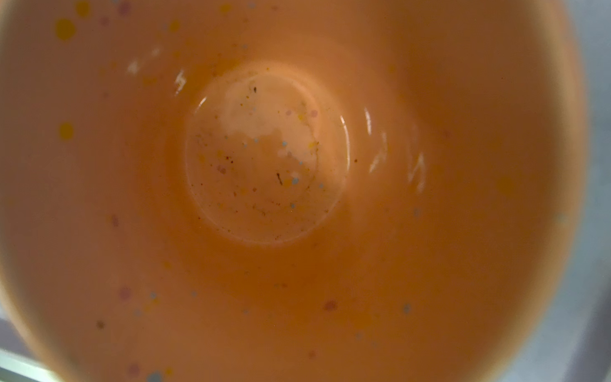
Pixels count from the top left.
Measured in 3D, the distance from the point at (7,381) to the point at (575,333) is 298mm.
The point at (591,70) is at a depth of 146mm.
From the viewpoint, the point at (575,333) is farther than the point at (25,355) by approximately 48mm.
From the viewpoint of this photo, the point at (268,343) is 73mm away.
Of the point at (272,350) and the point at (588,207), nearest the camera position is the point at (272,350).
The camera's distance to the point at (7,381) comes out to 131mm.
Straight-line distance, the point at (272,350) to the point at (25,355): 136mm.
